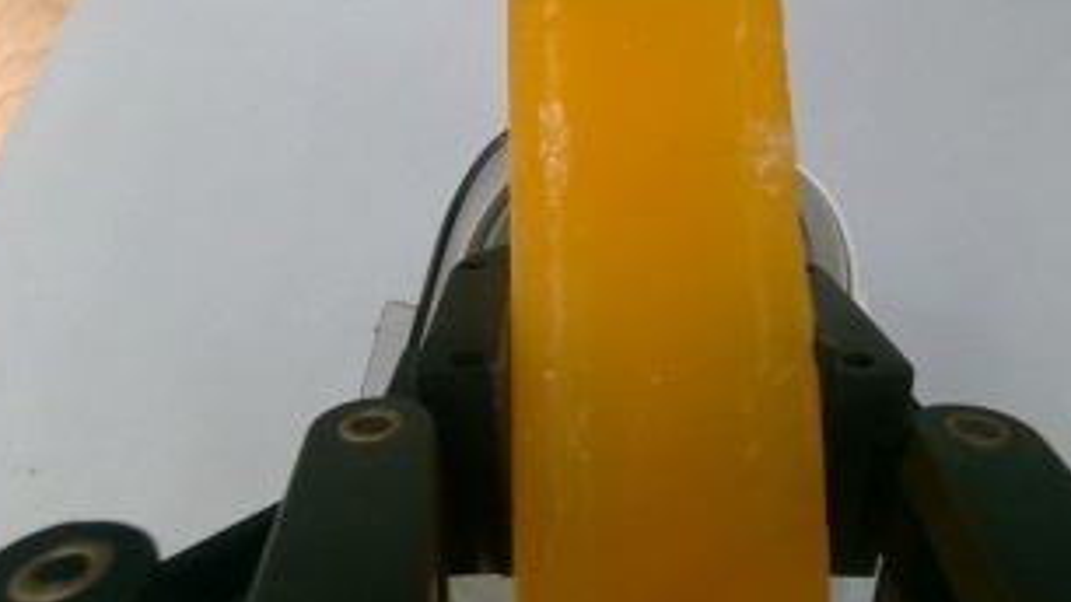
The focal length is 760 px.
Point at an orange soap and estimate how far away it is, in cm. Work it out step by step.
Pixel: (670, 523)
Edges: (513, 335), (810, 329)
Span in the image = sqrt((810 - 513)**2 + (335 - 329)**2) = 297 px
Real span ~ 3.1 cm
Depth = focal length * real span / span in the image = 760 * 3.1 / 297 = 7.9 cm
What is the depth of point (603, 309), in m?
0.079
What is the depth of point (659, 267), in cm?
8.0
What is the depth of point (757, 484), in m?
0.076
